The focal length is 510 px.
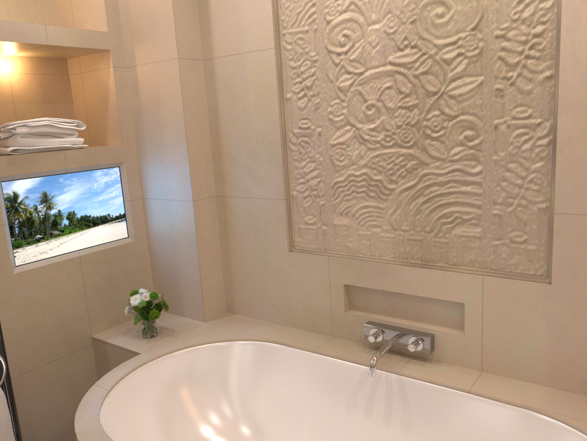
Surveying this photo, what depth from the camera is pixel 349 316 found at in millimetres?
2157

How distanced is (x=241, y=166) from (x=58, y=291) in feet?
3.24

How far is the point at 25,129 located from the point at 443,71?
1664mm

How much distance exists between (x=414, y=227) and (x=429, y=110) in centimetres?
44

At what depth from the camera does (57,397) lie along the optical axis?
2.29 meters

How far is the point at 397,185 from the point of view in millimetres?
1942

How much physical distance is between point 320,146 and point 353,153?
0.16 meters

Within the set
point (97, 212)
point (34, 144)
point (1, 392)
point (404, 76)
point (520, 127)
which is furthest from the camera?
point (97, 212)

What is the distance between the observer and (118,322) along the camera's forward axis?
99.4 inches

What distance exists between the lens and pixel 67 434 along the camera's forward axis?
2.34m

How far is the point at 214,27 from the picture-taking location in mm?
2285

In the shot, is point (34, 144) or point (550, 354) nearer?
point (550, 354)

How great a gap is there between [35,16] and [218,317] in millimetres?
1712

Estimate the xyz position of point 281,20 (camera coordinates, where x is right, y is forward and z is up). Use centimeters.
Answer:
(-5, 210, 83)

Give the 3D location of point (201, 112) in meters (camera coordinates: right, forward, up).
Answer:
(-0.43, 2.38, 0.50)

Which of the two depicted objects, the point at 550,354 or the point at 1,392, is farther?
the point at 1,392

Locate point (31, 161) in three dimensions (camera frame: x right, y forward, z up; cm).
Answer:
(-110, 213, 25)

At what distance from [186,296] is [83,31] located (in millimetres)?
1316

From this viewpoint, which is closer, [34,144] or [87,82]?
[34,144]

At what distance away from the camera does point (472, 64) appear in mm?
1696

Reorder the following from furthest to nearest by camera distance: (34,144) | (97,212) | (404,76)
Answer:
(97,212) > (34,144) > (404,76)

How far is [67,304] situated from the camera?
2297 mm

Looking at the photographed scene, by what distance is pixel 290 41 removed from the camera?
2094 mm
